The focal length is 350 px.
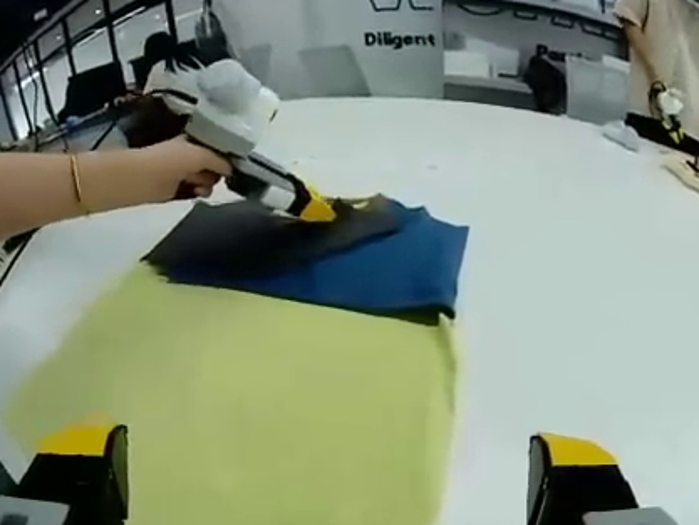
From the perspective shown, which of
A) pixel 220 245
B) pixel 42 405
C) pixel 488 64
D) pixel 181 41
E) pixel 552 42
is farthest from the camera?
pixel 181 41

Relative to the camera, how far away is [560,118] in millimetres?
869

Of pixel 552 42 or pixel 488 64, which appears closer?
pixel 488 64

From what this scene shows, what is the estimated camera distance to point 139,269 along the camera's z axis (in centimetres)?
36.1

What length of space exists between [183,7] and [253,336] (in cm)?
393.2

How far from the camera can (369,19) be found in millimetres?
2177

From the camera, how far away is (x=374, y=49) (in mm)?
2310

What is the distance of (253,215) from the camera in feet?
1.400

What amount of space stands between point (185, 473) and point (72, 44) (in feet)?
17.678

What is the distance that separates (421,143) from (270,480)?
0.609 metres

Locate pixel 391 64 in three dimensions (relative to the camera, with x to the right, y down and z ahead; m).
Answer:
(0.339, -1.483, 2.352)

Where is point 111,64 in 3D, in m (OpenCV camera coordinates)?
(-1.905, -1.668, 2.080)

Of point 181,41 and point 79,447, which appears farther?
point 181,41

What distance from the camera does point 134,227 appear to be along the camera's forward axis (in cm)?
45.0

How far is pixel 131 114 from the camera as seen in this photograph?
168.7 cm

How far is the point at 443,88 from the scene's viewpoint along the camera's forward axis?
72.42 inches

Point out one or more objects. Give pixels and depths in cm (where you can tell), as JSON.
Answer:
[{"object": "yellow mat", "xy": [267, 441], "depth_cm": 19.9}, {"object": "white table", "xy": [636, 291]}]

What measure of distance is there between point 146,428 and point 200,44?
2760mm
